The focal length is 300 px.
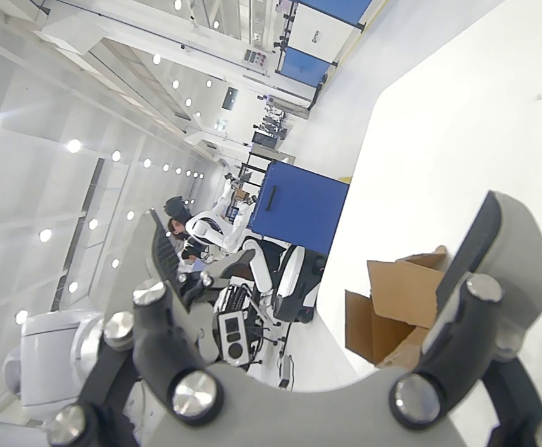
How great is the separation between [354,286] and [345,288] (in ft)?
0.14

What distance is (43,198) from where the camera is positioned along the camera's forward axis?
4.88 metres

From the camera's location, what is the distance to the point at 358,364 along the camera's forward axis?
487mm

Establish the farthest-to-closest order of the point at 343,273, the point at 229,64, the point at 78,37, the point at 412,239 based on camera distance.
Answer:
the point at 229,64 > the point at 78,37 > the point at 343,273 > the point at 412,239

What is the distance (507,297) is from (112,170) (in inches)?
270.71

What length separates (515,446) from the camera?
63 mm

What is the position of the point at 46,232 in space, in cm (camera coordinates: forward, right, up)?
(510.8, -355.4, -15.9)

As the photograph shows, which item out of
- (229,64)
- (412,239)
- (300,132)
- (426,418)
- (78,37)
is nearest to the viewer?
(426,418)

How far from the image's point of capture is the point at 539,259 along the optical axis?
0.231 ft

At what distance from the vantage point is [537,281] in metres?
0.07

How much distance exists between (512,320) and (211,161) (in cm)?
679.5

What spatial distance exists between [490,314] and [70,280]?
6854mm

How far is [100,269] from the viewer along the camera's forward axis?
20.854 ft

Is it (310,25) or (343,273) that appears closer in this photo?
(343,273)

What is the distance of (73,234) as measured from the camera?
5.79 m

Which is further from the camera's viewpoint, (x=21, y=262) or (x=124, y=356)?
(x=21, y=262)

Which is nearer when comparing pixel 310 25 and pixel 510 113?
pixel 510 113

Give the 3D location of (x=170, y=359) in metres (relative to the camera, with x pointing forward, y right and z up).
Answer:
(0.072, -0.022, -0.031)

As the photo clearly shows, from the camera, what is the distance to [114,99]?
5.61 metres

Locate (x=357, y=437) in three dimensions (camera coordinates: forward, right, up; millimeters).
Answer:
(55, 16, -38)

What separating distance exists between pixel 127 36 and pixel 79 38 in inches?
26.91

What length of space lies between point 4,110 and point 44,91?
662 millimetres

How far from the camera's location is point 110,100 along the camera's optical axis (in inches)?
216.90
